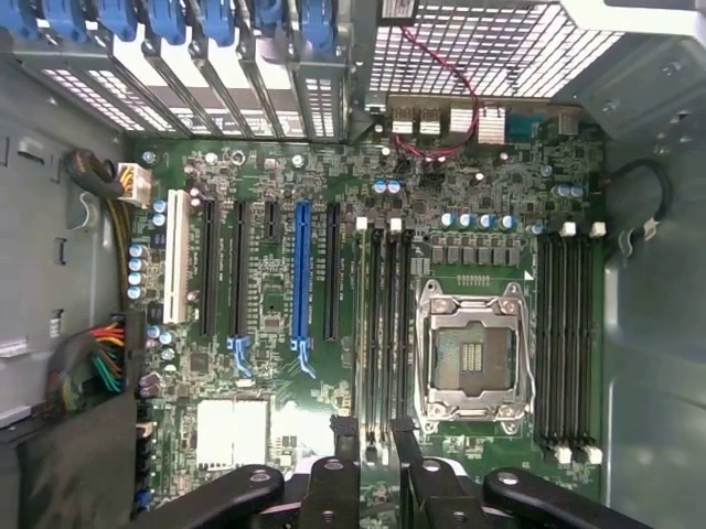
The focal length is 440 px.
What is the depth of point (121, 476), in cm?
25.0
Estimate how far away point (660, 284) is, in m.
0.252
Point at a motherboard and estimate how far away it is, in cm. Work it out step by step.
Location: (314, 283)
Edges: (149, 336), (599, 324)
Apparent span = sqrt((599 - 149)**2 + (336 - 324)**2) = 450 px
Real span ~ 30.5 cm
Depth = focal length * real span / apparent span = 440 * 30.5 / 450 = 29.8 cm
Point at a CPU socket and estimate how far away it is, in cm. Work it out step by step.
Location: (474, 375)
Edges: (474, 419), (475, 295)
Apparent span = sqrt((475 - 474)**2 + (419 - 295)**2) = 124 px
Real span ~ 8.4 cm
Depth = focal length * real span / apparent span = 440 * 8.4 / 124 = 29.8 cm
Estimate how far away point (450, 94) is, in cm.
26.4
